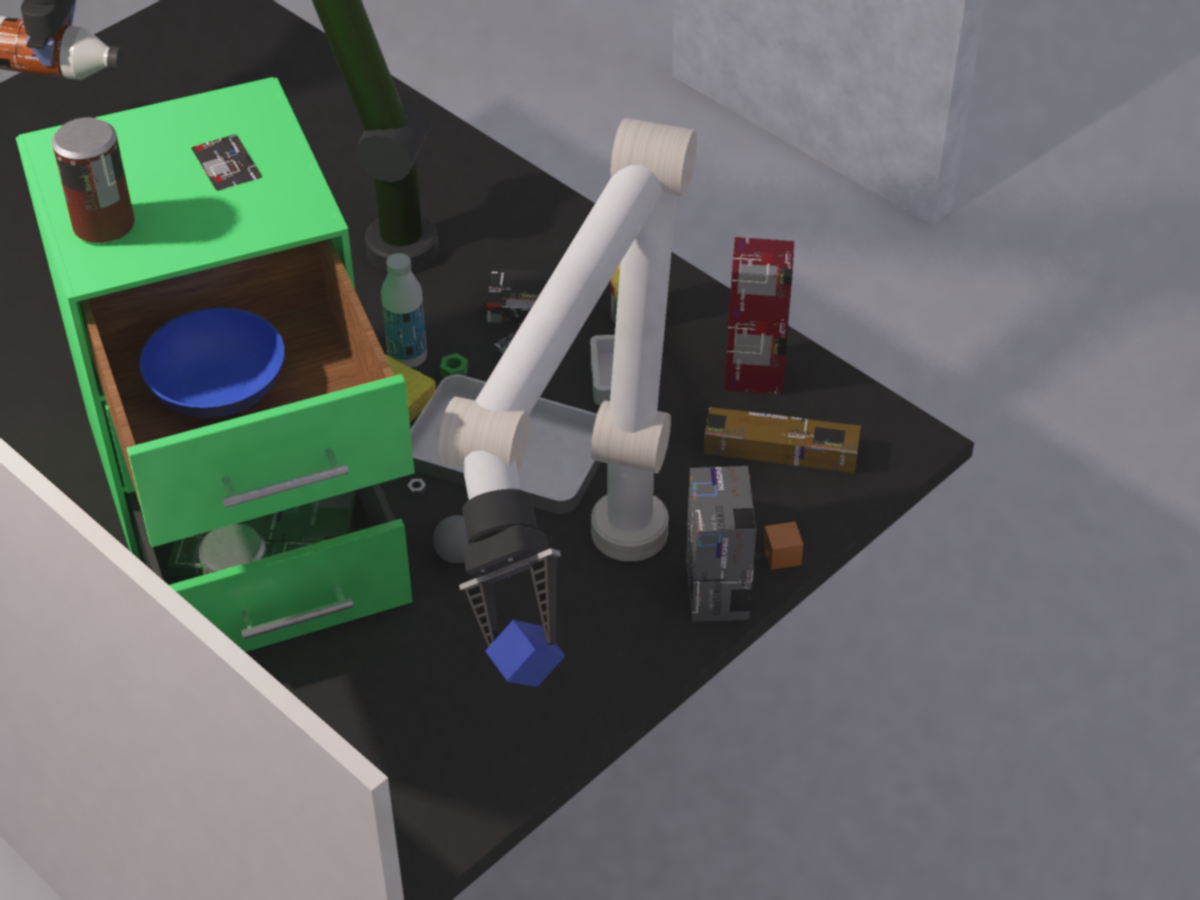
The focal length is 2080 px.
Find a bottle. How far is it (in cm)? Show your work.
Pixel: (67, 52)
Edges: (57, 76), (63, 24)
Span in the image = sqrt((63 - 57)**2 + (76 - 24)**2) = 52 px
Actual span ~ 6.7 cm
Depth = focal length * actual span / span in the image = 2080 * 6.7 / 52 = 268.0 cm
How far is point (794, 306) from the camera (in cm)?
412.0
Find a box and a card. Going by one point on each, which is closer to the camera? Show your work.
Box: pixel (759, 314), depth ~ 257.3 cm
Card: pixel (226, 162), depth ~ 228.9 cm
Comparison: 228.9 < 257.3
Answer: card
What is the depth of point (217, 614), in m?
2.312
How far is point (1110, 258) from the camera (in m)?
4.217
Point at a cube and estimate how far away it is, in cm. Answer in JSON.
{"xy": [783, 545], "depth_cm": 244.6}
